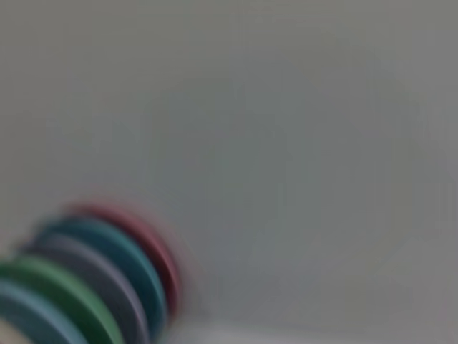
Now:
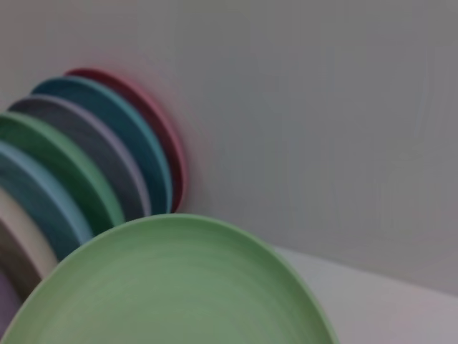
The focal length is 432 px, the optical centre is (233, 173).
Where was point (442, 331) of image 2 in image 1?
out of view
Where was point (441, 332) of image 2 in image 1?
out of view
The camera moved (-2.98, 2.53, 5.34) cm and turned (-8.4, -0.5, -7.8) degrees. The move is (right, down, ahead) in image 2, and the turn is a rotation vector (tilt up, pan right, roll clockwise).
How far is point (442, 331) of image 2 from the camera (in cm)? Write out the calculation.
In image 1: out of view, so can't triangulate
Depth ~ 37.2 cm
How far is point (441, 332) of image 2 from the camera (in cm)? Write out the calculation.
In image 1: out of view, so can't triangulate
Depth ~ 37.2 cm
